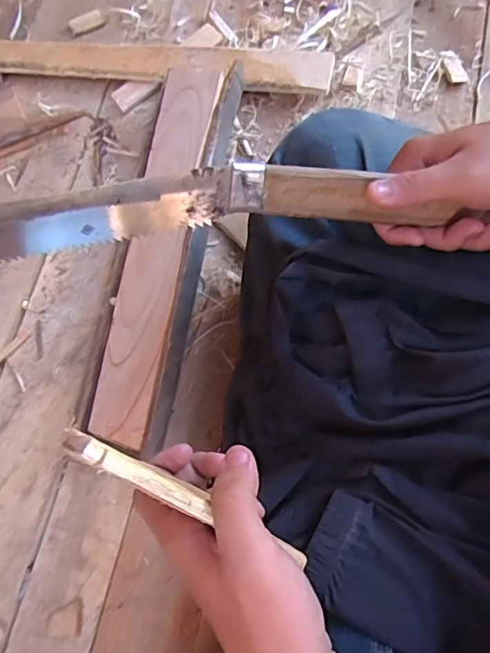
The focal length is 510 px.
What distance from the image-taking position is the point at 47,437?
494 mm

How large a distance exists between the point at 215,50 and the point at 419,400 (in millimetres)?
486

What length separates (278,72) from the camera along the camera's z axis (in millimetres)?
582

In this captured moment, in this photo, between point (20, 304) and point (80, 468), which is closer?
point (80, 468)

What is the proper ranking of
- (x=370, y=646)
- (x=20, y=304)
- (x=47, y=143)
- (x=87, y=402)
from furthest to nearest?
(x=47, y=143), (x=20, y=304), (x=87, y=402), (x=370, y=646)

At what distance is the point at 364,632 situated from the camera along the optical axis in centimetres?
28.4

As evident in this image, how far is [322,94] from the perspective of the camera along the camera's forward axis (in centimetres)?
58.9

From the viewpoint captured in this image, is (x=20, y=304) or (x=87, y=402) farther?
(x=20, y=304)

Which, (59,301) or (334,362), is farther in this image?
(59,301)

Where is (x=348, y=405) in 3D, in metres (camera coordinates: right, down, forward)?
(0.066, 0.051, 0.330)

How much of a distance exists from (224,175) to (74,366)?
0.30 metres

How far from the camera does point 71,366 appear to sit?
20.31 inches

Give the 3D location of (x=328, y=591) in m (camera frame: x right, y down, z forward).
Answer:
(0.047, 0.150, 0.292)

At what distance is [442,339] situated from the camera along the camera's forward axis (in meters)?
0.33

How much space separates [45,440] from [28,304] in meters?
0.15

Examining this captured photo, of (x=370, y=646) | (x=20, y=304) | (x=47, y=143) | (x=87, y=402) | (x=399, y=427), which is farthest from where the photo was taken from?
(x=47, y=143)

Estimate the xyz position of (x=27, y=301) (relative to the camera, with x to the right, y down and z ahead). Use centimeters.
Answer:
(-22.9, -2.6, 54.1)

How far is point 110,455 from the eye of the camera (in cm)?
20.5

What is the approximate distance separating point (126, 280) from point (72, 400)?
131 mm

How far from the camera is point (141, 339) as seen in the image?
1.540 ft

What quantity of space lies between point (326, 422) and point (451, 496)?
8.6 cm

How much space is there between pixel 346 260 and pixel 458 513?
0.17m

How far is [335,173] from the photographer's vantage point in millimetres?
299
